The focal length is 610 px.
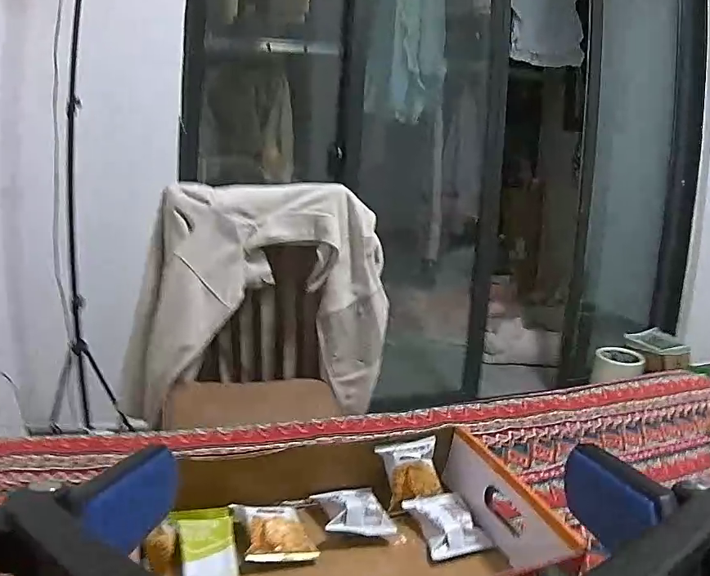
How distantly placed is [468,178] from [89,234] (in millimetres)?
1566

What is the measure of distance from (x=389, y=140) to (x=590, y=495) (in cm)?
244.9

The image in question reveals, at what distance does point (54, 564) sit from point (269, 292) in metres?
1.293

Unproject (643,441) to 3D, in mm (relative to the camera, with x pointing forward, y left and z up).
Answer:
(696, -363, -193)

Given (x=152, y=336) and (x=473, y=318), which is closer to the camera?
(x=152, y=336)

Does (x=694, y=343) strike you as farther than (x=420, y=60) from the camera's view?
Yes

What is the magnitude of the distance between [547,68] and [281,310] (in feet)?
8.068

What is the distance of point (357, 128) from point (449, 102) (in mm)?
610

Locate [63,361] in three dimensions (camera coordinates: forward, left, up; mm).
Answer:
(1816, 945, -234)

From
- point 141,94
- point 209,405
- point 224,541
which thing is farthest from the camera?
point 141,94

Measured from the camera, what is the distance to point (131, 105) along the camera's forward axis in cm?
171.2

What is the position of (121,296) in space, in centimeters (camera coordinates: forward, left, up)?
(182.9, 73.4, -2.6)

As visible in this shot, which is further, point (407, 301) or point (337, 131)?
point (407, 301)

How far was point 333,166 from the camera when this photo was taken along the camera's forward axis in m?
2.114

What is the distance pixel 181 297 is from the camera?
1260 millimetres

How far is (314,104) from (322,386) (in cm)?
116.2

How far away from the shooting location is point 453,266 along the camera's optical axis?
2.523m

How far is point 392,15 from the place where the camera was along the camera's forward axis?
2.322 m

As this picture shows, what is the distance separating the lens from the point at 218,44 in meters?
1.960

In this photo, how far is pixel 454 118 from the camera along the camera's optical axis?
2.515 metres

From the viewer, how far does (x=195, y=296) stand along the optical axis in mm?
1267

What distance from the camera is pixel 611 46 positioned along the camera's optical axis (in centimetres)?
228.8

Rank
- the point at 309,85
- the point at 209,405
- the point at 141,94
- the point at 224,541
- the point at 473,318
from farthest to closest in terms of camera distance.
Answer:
1. the point at 473,318
2. the point at 309,85
3. the point at 141,94
4. the point at 209,405
5. the point at 224,541
